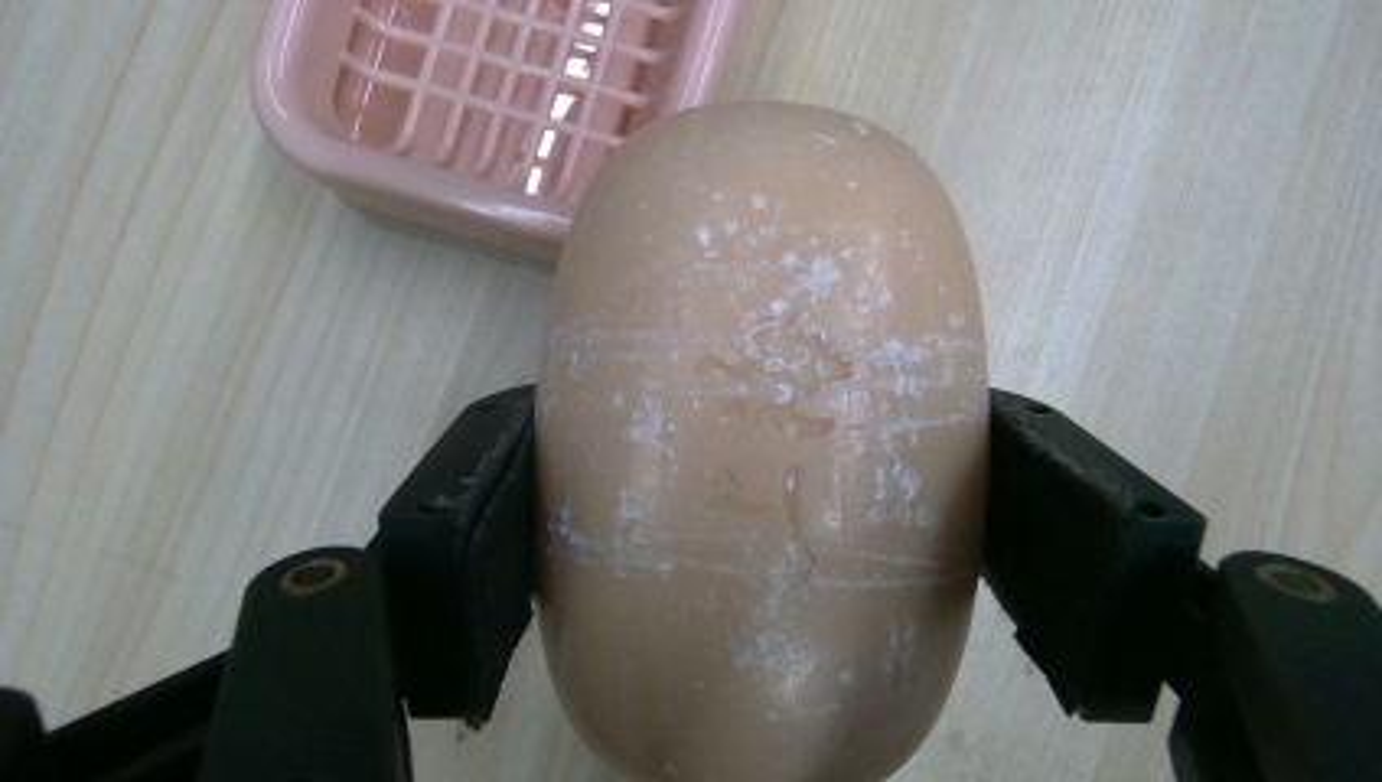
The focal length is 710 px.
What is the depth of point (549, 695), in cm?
15.9
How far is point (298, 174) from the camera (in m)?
0.163
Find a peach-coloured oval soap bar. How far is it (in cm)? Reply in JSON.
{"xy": [764, 382], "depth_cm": 7.3}
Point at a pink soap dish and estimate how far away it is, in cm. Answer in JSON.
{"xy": [454, 105], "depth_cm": 15.6}
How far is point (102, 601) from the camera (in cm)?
16.1
